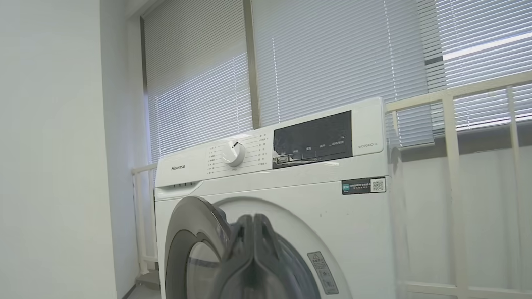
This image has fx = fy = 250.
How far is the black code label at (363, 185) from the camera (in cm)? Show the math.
True size ≈ 6.3 cm
Endpoints: (342, 187), (385, 184)
Size in the image = √((385 − 342)² + (187 − 184)²) = 43 px
Depth = focal length × true size ÷ size in the image = 250 × 6.3 ÷ 43 = 36.6 cm
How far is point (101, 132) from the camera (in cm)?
157.4
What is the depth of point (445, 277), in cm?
97.6
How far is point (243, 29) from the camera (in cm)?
161.0
